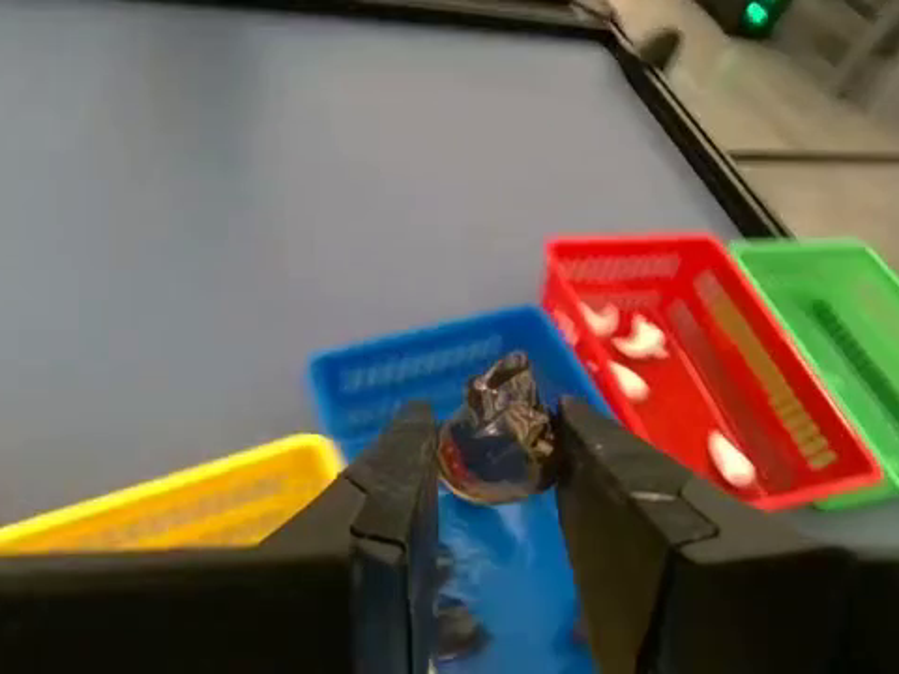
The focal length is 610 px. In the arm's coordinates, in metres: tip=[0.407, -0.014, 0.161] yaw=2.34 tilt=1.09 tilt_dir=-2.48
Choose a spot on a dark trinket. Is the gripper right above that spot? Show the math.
Dark trinket: at (493, 437)
Where the gripper would land: (492, 442)
Error right in the picture ≈ -0.003 m
Error up in the picture ≈ -0.006 m
Picture right, in the arm's axes = (cos(yaw), sin(yaw)) = (cos(2.34), sin(2.34)) = (-0.696, 0.718)
Picture up, in the arm's axes = (-sin(yaw), cos(yaw)) = (-0.718, -0.696)
Move = error right * picture right + error up * picture up = -0.003 * (-0.696, 0.718) + (-0.006) * (-0.718, -0.696) = (0.006, 0.002) m
Goal = tip + move = (0.407, -0.014) + (0.006, 0.002) = (0.413, -0.012) m
Length of the move = sqrt(0.006^2 + 0.002^2) = 0.006 m
Lined up (within 0.02 m)? 0.006 < 0.02, so yes
